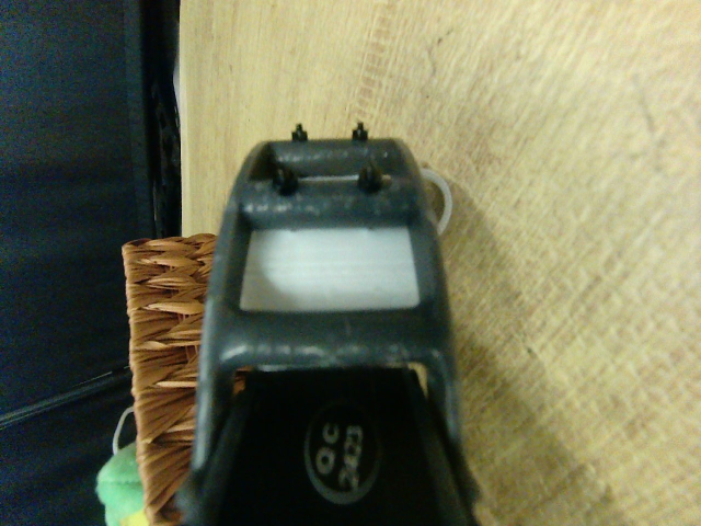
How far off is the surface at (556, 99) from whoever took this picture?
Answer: 7 cm
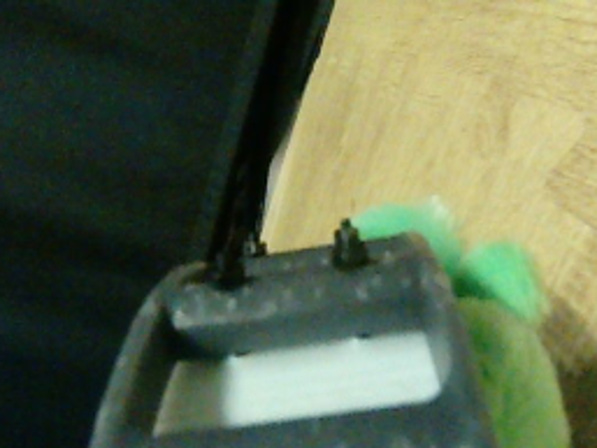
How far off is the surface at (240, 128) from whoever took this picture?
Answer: 57 cm
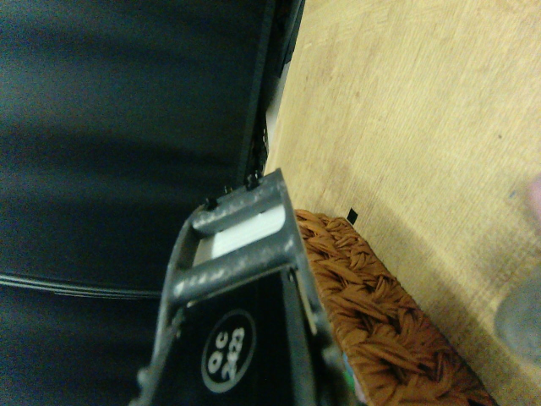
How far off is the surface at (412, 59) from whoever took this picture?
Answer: 19 cm
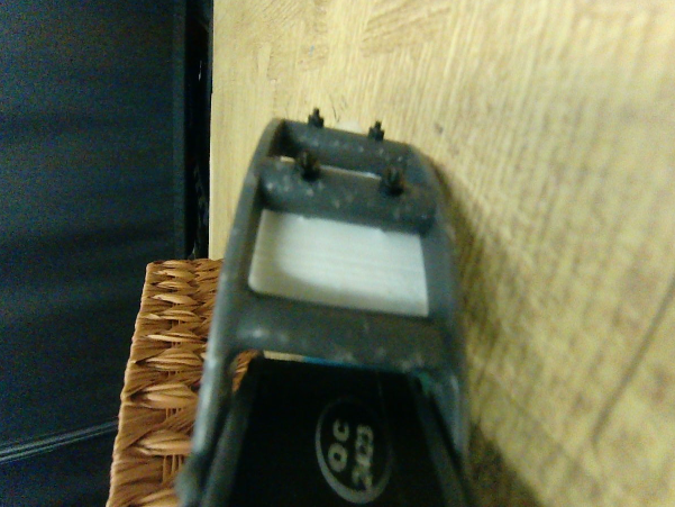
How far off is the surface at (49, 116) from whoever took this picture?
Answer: 47 cm
